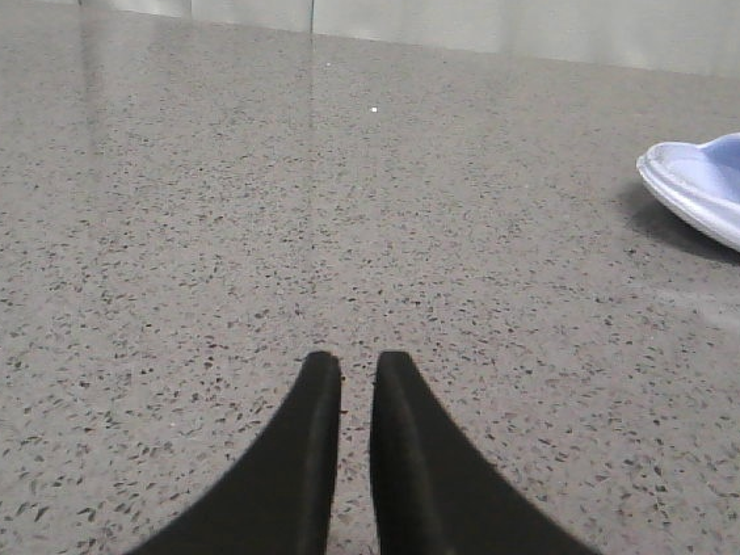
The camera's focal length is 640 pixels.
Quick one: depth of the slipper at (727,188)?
31.4 cm
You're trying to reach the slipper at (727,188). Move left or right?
right
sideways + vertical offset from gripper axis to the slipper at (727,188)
right 18.0 cm, down 2.6 cm
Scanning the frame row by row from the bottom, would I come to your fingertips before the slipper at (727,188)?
yes
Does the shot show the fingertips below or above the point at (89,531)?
above
